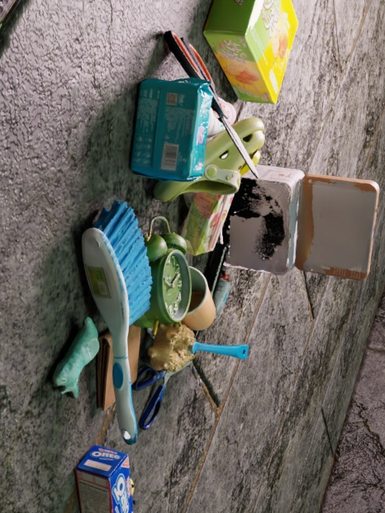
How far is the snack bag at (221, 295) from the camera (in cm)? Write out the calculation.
Edges: (230, 277), (215, 316)
True span across the view ~ 7.5 cm
Span in the image = sqrt((230 - 215)**2 + (316 - 277)**2) = 42 px
Focal length ~ 760 px
Depth = focal length * true span / span in the image = 760 * 7.5 / 42 = 135.7 cm
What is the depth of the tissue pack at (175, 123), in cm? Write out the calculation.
Edges: (170, 80), (170, 180)
True span across the view ~ 12.8 cm
Span in the image = 180 - 80 = 100 px
Depth = focal length * true span / span in the image = 760 * 12.8 / 100 = 97.3 cm
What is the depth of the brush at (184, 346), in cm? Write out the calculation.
Edges: (155, 328), (247, 358)
True span across the view ~ 15.3 cm
Span in the image = sqrt((247 - 155)**2 + (358 - 328)**2) = 97 px
Depth = focal length * true span / span in the image = 760 * 15.3 / 97 = 119.9 cm
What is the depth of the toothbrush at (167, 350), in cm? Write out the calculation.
Edges: (170, 323), (170, 372)
True span across the view ~ 7.7 cm
Span in the image = 372 - 323 = 49 px
Depth = focal length * true span / span in the image = 760 * 7.7 / 49 = 119.4 cm
